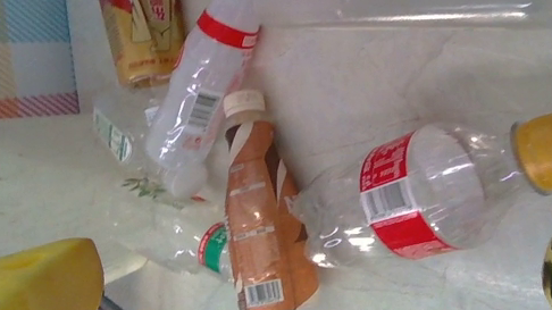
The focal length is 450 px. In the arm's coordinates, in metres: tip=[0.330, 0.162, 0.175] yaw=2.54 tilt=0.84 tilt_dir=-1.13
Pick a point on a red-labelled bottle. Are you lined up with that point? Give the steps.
Red-labelled bottle: at (433, 186)
Going straight down, the gripper lands at: (528, 162)
Gap right in the picture ≈ -0.036 m
Gap up in the picture ≈ -0.015 m
Picture right, in the arm's axes = (cos(yaw), sin(yaw)) = (cos(2.54), sin(2.54)) = (-0.824, 0.566)
Picture up, in the arm's axes = (-sin(yaw), cos(yaw)) = (-0.566, -0.824)
Move = gap right × picture right + gap up × picture up = -0.036 × (-0.824, 0.566) + (-0.015) × (-0.566, -0.824) = (0.038, -0.008) m
Target = tip + move = (0.330, 0.162) + (0.038, -0.008) = (0.368, 0.154) m
Length of the move = √(0.038² + (-0.008)²) = 0.039 m
Lined up (within 0.02 m)? 0.039 ≥ 0.02, so no
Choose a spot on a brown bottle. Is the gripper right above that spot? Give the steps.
Brown bottle: at (260, 240)
Going straight down, the gripper lands at: (528, 162)
Gap right in the picture ≈ -0.171 m
Gap up in the picture ≈ -0.079 m
Picture right, in the arm's axes = (cos(yaw), sin(yaw)) = (cos(2.54), sin(2.54)) = (-0.824, 0.566)
Picture up, in the arm's axes = (-sin(yaw), cos(yaw)) = (-0.566, -0.824)
Move = gap right × picture right + gap up × picture up = -0.171 × (-0.824, 0.566) + (-0.079) × (-0.566, -0.824) = (0.186, -0.032) m
Target = tip + move = (0.330, 0.162) + (0.186, -0.032) = (0.516, 0.130) m
Length of the move = √(0.186² + (-0.032)²) = 0.189 m
Lined up (within 0.02 m)? 0.189 ≥ 0.02, so no
